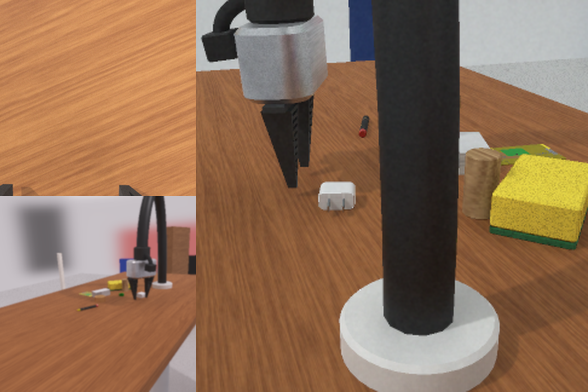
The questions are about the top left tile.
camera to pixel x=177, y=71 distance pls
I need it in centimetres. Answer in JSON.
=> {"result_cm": 12.0}
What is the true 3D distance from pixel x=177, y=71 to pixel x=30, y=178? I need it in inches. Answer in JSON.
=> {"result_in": 3.4}
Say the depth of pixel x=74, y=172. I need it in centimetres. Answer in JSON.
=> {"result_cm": 12.4}
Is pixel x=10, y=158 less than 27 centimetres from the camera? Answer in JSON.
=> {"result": true}
